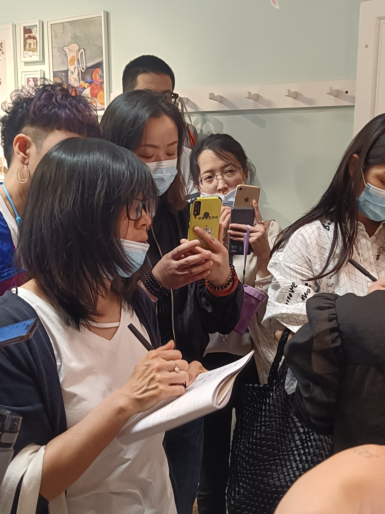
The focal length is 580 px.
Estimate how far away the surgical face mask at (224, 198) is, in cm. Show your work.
Edge pixels: (200, 195), (236, 191)
Physical size across the view ~ 10.2 cm
Size in the image = sqrt((236 - 200)**2 + (195 - 191)**2) = 36 px
Depth = focal length * physical size / size in the image = 580 * 10.2 / 36 = 164.3 cm
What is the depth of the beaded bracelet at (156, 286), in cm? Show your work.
Edge pixels: (145, 274), (165, 296)
Physical size across the view ~ 7.5 cm
Size in the image = sqrt((165 - 145)**2 + (296 - 274)**2) = 30 px
Depth = focal length * physical size / size in the image = 580 * 7.5 / 30 = 145.0 cm
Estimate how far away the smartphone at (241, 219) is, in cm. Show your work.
Edge pixels: (243, 207), (239, 255)
Physical size across the view ~ 13.0 cm
Size in the image = sqrt((243 - 239)**2 + (255 - 207)**2) = 48 px
Depth = focal length * physical size / size in the image = 580 * 13.0 / 48 = 157.1 cm
